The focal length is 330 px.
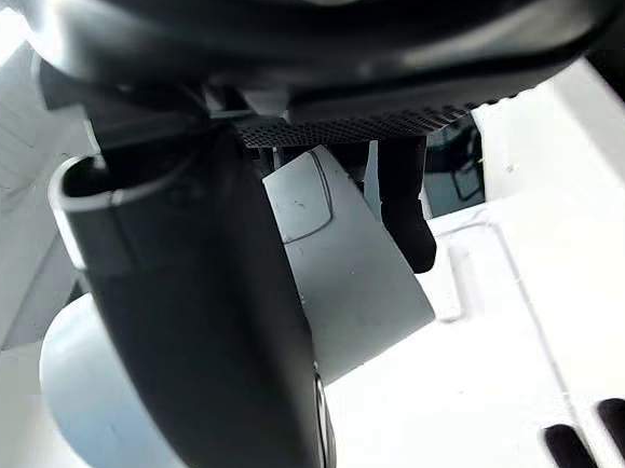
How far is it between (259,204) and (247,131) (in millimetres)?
25

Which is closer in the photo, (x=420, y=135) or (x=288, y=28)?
(x=288, y=28)

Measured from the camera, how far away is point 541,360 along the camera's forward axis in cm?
70.1

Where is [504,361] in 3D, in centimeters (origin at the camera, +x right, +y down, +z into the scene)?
(44.7, 29.8, 73.3)

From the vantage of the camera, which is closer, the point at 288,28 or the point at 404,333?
the point at 288,28

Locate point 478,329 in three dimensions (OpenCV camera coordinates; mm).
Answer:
(417, 240, 795)

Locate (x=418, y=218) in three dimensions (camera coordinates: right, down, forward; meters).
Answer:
(0.041, -0.006, 0.124)

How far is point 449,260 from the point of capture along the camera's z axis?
90.9cm

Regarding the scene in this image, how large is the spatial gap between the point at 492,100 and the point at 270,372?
68 millimetres

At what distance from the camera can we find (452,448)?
0.692m

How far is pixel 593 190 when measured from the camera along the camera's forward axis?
33.3 centimetres

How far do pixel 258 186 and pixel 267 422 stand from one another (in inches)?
1.84

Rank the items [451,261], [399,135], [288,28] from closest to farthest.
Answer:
[288,28] < [399,135] < [451,261]

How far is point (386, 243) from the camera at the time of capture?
0.100m

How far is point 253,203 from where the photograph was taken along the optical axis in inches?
2.39

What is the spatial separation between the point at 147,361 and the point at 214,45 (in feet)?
0.163

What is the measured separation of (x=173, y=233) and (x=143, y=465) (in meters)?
0.090

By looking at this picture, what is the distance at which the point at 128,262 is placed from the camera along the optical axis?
0.050 meters

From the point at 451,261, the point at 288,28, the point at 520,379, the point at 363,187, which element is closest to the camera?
the point at 288,28

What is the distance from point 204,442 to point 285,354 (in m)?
0.022

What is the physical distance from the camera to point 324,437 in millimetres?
77

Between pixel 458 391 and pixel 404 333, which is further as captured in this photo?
pixel 458 391

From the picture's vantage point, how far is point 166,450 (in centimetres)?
9.7
